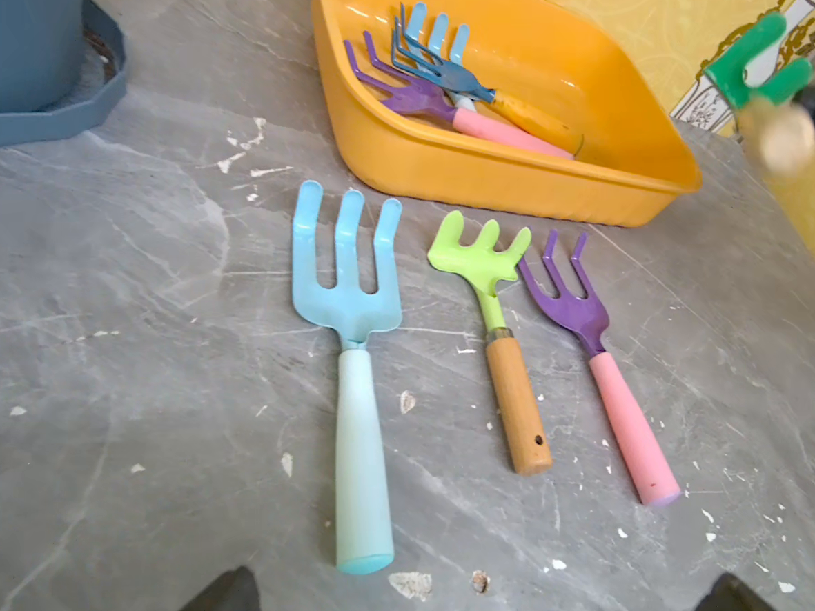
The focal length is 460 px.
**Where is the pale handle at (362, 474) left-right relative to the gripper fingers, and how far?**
left by 5.0 cm

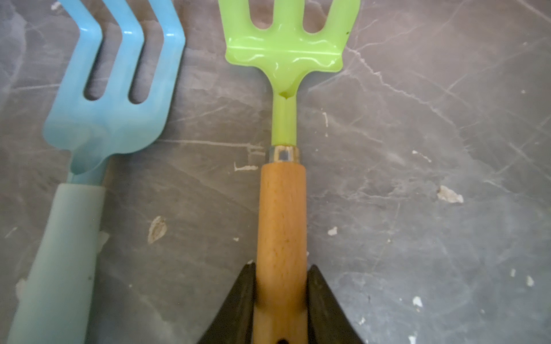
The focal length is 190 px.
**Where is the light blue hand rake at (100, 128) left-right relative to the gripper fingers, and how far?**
left by 9.9 cm

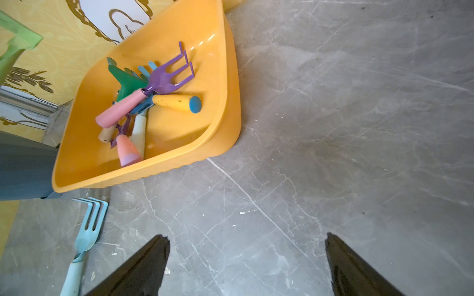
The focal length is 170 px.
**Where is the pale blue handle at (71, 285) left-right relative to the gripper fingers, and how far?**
left by 28.6 cm

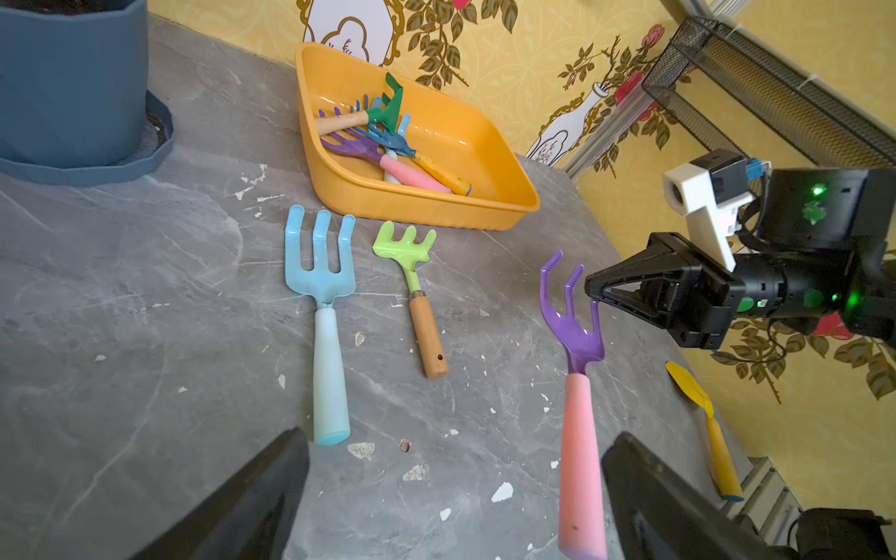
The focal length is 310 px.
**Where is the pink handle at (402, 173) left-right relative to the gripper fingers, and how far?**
left by 6.1 cm

